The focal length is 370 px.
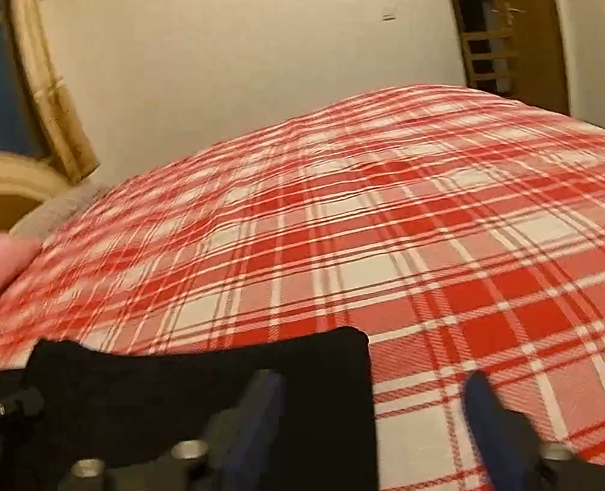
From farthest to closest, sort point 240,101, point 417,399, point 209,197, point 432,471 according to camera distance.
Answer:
point 240,101 > point 209,197 > point 417,399 > point 432,471

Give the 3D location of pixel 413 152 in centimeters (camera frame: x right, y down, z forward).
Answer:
(17.8, -15.8, 58.2)

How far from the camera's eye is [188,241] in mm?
543

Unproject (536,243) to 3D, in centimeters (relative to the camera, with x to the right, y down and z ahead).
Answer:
(19.9, -0.5, 27.2)

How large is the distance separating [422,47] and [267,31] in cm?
96.7

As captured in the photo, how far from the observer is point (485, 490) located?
0.130 m

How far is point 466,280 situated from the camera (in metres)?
0.263

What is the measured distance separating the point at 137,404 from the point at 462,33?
2535 mm

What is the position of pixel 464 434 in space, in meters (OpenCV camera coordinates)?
(0.082, 0.099, 0.161)

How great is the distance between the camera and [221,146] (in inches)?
52.18

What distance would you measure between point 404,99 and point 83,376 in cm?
110.1

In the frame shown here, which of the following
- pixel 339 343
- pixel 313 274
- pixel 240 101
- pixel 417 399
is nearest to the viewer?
pixel 417 399

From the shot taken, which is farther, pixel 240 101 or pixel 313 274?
pixel 240 101

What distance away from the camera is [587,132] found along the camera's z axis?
0.481 meters

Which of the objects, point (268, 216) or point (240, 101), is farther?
point (240, 101)

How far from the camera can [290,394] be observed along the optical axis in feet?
0.729

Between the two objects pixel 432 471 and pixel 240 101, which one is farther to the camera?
pixel 240 101

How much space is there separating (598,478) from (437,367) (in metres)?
0.162

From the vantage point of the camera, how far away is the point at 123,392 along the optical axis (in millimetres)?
260

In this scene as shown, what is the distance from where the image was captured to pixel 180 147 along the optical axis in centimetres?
202.1

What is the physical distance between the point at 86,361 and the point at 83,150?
6.041ft

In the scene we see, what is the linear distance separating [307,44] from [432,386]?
222.4 cm

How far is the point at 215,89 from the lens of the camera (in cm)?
198.8
